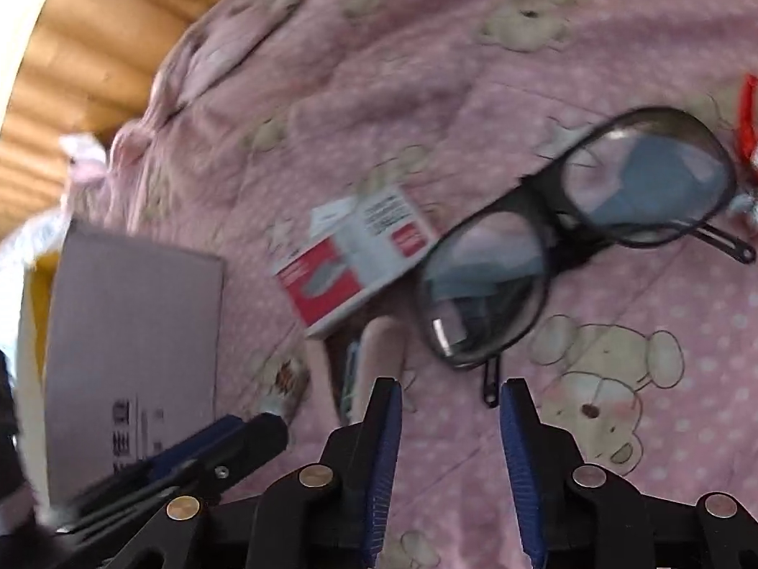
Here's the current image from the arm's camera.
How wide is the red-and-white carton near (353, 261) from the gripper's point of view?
Somewhere near 67 mm.

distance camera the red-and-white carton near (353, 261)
185 mm from the camera.

